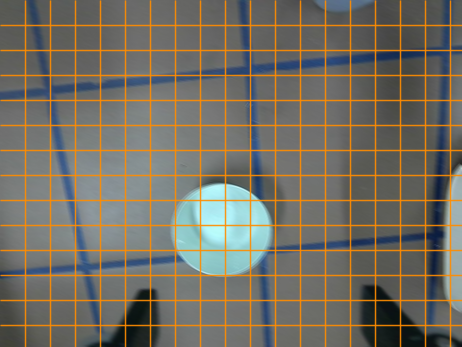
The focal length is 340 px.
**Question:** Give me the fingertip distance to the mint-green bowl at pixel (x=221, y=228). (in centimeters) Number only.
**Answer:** 29.2

